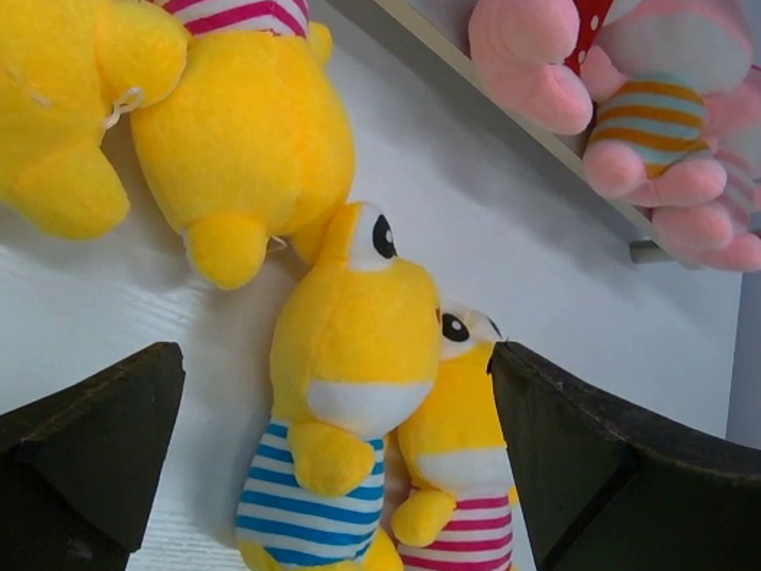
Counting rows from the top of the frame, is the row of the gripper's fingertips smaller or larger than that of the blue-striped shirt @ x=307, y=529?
smaller
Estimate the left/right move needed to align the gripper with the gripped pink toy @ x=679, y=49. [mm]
right by 224 millimetres
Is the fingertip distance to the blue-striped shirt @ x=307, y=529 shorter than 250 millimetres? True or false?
true
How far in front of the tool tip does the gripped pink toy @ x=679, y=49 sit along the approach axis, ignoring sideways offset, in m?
0.28 metres
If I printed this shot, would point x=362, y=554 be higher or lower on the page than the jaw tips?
lower
